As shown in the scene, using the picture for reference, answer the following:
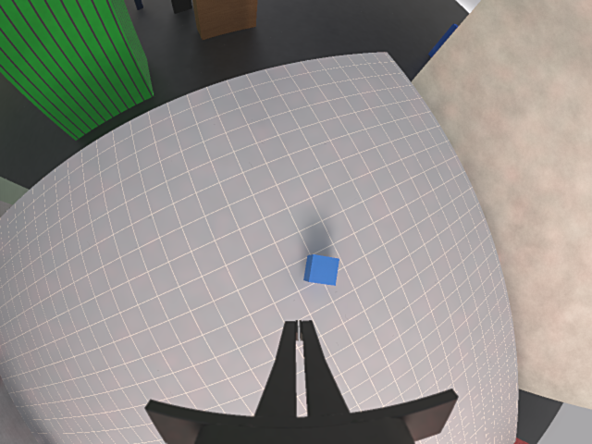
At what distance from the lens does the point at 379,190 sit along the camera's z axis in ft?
0.984

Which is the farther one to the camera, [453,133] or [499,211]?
[453,133]

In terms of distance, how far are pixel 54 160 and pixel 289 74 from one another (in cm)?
159.3

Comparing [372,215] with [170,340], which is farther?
[372,215]

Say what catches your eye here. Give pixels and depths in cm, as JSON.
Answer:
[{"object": "cube", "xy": [321, 269], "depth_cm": 24.1}]

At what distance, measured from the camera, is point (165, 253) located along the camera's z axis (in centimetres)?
24.4

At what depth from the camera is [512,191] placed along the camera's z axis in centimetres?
40.2

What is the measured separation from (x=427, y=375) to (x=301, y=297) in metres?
0.234

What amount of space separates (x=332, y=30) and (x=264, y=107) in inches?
66.78

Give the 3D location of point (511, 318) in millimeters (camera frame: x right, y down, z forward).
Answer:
(419, 188, 310)

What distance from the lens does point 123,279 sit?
22.9 cm

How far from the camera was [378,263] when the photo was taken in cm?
28.2

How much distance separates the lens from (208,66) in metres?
1.164

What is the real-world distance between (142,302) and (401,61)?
2.045 meters

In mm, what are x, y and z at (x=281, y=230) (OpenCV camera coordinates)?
(-16, 10, 270)

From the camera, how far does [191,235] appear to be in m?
0.253

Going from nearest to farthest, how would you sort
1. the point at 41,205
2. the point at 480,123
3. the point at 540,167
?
1. the point at 41,205
2. the point at 540,167
3. the point at 480,123

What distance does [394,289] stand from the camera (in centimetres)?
28.0
